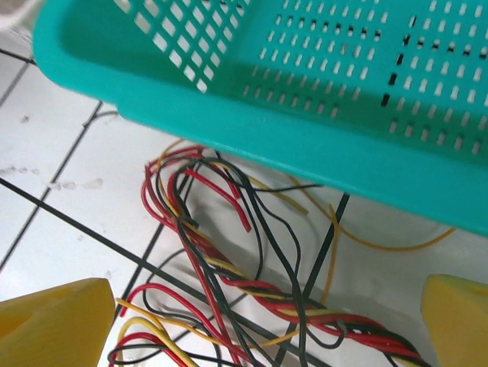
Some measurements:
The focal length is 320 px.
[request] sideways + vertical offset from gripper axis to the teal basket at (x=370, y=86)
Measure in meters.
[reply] right by 0.067 m; up by 0.032 m
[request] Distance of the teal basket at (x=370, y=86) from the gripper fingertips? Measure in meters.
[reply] 0.156 m
